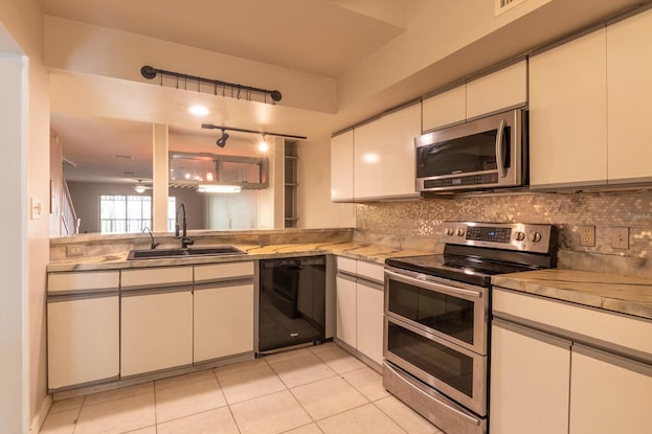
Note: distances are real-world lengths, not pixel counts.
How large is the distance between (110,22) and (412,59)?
6.28 feet

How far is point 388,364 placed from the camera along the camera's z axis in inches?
89.7

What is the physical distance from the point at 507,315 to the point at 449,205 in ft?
3.91

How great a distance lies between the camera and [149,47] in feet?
7.22

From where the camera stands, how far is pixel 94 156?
608 centimetres

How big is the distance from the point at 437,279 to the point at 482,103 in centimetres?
110

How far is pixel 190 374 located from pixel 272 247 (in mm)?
1247

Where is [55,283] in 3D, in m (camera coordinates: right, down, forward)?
(-1.73, 0.43, 2.09)

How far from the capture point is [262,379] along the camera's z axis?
8.06 ft

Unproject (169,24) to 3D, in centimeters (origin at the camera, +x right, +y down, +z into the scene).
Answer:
(-99, -121, 206)

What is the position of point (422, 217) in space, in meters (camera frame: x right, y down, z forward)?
(0.84, 0.00, 2.89)

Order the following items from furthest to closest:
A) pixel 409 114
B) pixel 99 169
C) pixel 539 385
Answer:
pixel 99 169 > pixel 409 114 > pixel 539 385

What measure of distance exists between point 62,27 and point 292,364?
280 cm

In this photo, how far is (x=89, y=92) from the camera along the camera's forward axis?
2.38 metres

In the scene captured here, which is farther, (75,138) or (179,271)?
(75,138)

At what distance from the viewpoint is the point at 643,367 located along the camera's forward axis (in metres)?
1.17

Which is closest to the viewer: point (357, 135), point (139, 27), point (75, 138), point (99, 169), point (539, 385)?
point (539, 385)

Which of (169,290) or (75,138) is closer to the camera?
(169,290)

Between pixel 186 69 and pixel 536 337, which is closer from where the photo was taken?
pixel 536 337

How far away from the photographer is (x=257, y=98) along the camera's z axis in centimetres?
258

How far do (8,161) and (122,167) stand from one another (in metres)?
6.59

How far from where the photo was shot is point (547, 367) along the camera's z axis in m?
1.43

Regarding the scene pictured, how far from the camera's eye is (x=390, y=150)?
9.03 ft
